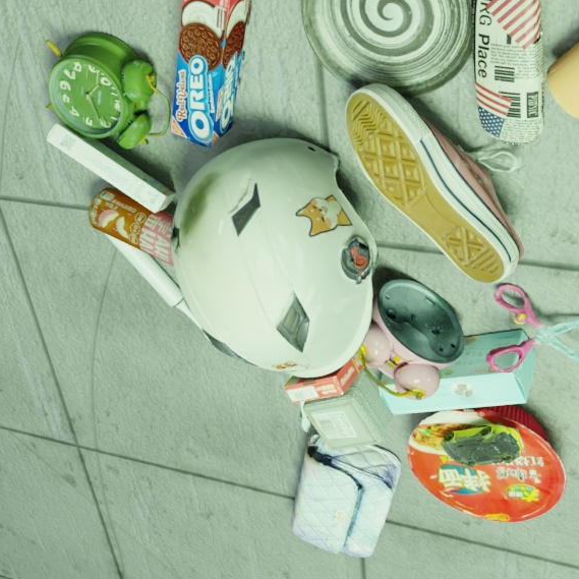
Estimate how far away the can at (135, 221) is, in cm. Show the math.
Opposite edges: (91, 200), (171, 241)
Actual size across the view ≈ 11.2 cm
Size in pixels = √((171 - 91)² + (241 - 200)²) = 90 px
Focal length ≈ 930 px
Depth = focal length × actual size / size in pixels = 930 × 11.2 / 90 = 115.7 cm
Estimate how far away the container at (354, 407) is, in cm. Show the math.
Opposite edges: (310, 426), (378, 390)
Actual size across the view ≈ 9.7 cm
Size in pixels = √((378 - 310)² + (426 - 390)²) = 77 px
Depth = focal length × actual size / size in pixels = 930 × 9.7 / 77 = 117.2 cm
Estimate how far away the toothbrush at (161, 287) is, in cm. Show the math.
Opposite edges: (120, 240), (201, 329)
Actual size across the view ≈ 16.3 cm
Size in pixels = √((201 - 120)² + (329 - 240)²) = 120 px
Depth = focal length × actual size / size in pixels = 930 × 16.3 / 120 = 126.3 cm
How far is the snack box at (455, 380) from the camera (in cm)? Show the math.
Opposite edges: (379, 390), (533, 375)
Actual size across the view ≈ 18.4 cm
Size in pixels = √((533 - 379)² + (390 - 375)²) = 155 px
Depth = focal length × actual size / size in pixels = 930 × 18.4 / 155 = 110.4 cm
